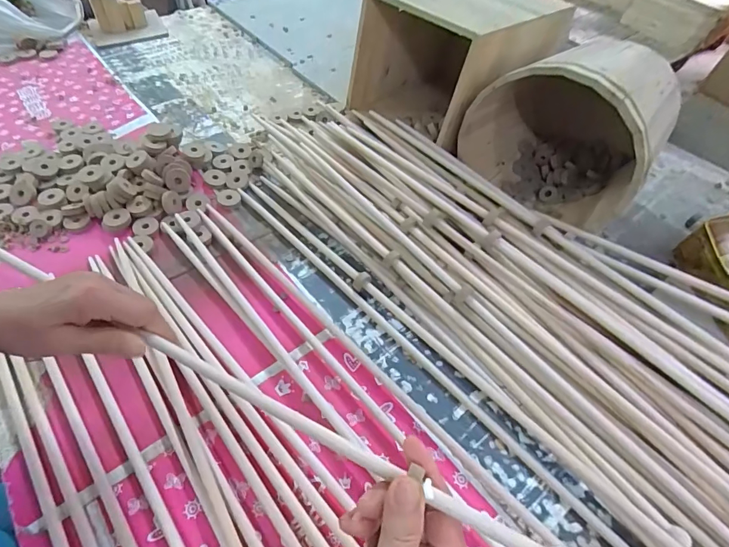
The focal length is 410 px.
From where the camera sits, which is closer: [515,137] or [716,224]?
[716,224]

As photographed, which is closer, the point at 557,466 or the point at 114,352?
the point at 114,352

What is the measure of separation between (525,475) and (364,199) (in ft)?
1.191

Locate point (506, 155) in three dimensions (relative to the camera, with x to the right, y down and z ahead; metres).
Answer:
(0.227, -0.194, 0.691)

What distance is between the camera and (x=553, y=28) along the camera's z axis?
62.5 cm

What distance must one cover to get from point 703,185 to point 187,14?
1.132 m

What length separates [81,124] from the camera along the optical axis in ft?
2.225

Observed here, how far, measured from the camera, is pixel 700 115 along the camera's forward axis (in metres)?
1.991

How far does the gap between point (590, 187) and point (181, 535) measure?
68.1cm

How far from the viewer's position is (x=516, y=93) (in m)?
0.655

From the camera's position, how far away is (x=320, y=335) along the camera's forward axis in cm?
49.8

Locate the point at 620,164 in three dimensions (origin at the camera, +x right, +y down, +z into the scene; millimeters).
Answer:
(390, -171, 674)

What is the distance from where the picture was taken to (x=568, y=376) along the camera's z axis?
47.6 centimetres

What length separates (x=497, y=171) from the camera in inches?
26.81

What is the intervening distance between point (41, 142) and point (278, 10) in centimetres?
61.1

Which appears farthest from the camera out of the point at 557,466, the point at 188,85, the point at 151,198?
the point at 188,85

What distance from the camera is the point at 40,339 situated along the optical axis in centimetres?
29.3

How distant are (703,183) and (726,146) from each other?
1.629 m

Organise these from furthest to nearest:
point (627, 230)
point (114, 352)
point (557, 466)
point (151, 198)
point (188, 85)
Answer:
1. point (188, 85)
2. point (627, 230)
3. point (151, 198)
4. point (557, 466)
5. point (114, 352)

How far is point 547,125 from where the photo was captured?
2.343 ft

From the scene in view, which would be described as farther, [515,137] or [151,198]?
[515,137]

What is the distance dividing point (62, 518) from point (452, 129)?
63.3 centimetres

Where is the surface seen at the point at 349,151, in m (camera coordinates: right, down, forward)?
(-0.023, -0.177, 0.589)
